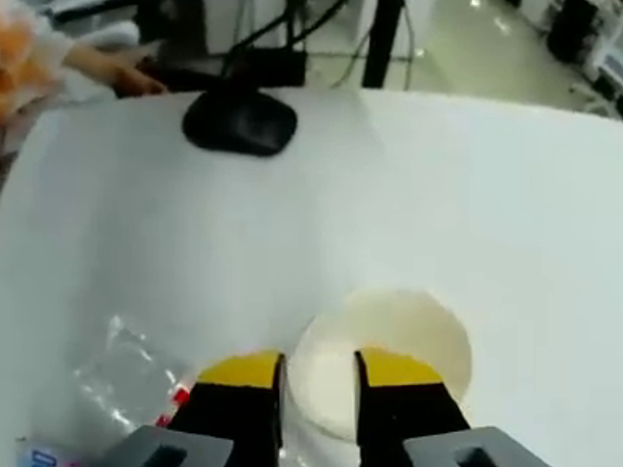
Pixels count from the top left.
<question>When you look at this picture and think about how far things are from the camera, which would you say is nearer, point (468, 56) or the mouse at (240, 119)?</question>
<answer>Going with the mouse at (240, 119).</answer>
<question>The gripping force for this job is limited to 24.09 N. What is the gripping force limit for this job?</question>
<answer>The gripping force limit is 24.09 N.</answer>
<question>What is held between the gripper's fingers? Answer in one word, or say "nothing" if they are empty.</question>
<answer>Nothing</answer>
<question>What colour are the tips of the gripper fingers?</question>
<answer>The tips of the gripper fingers are yellow.</answer>
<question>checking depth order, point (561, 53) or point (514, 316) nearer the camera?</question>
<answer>It's point (514, 316).</answer>
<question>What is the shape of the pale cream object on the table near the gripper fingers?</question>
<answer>Roughly round</answer>
